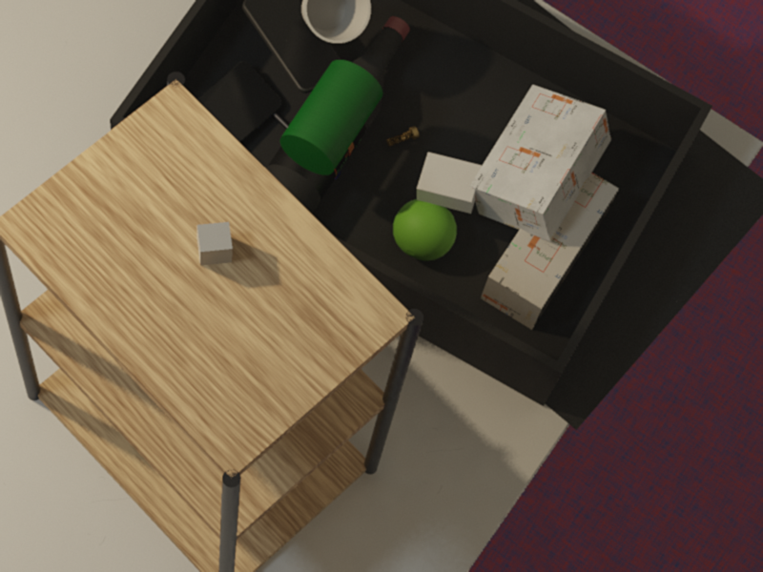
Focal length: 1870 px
Could you estimate how far the mug at pixel (331,117) is from the camera? 2.1m
Could you estimate how far pixel (719,409) is from the camera? 3.1m
Could you estimate how far pixel (92,136) is from the camera? 2.3m
Could you estimate how far the bolt at pixel (403,136) is from the camera? 2.3m
